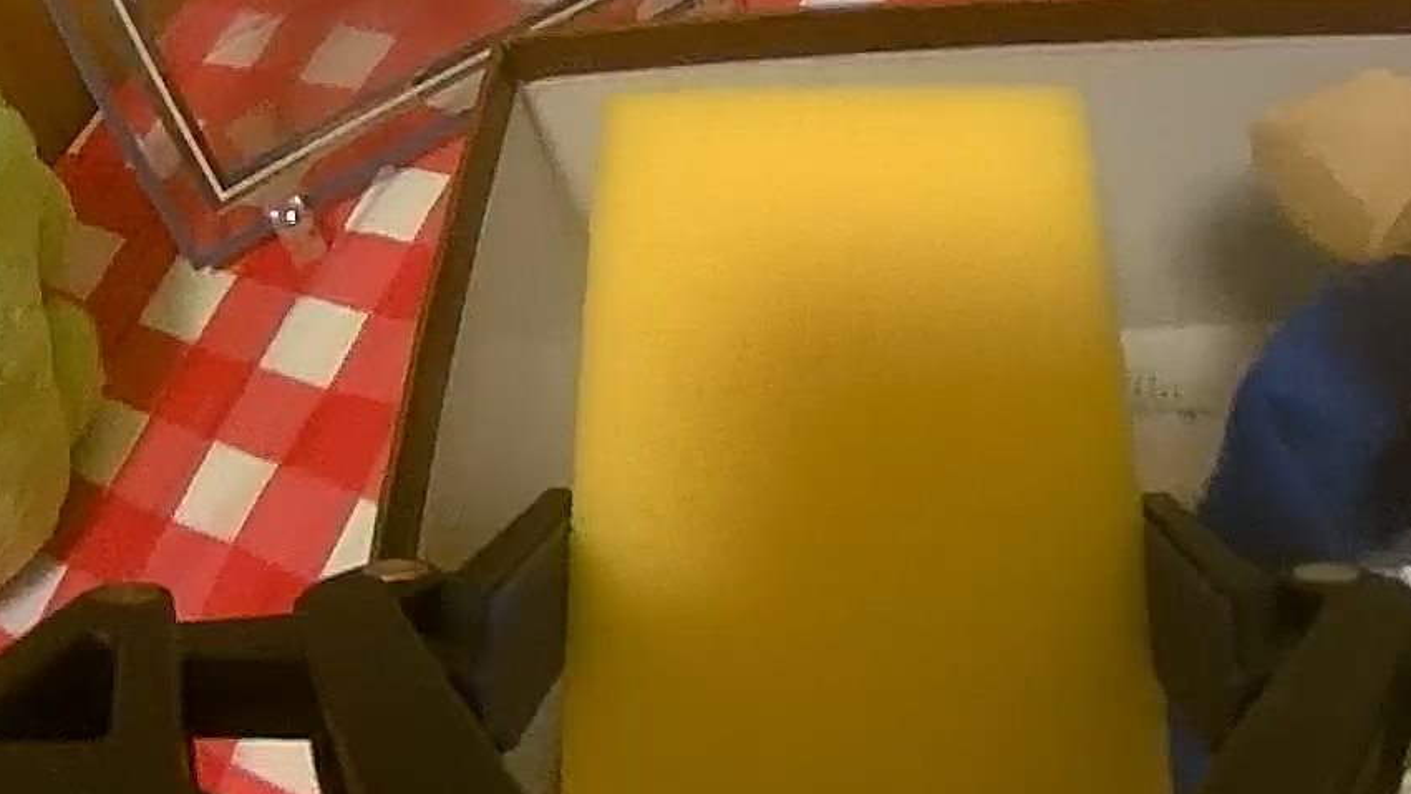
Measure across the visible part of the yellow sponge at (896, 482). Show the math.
Real span ≈ 6.3 cm
Opposite edges: (574, 485), (1133, 480)
Span in the image = √((1133 - 574)² + (485 - 480)²) = 559 px
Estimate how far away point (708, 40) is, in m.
0.244
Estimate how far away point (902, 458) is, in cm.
13.6
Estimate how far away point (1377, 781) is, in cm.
7.1
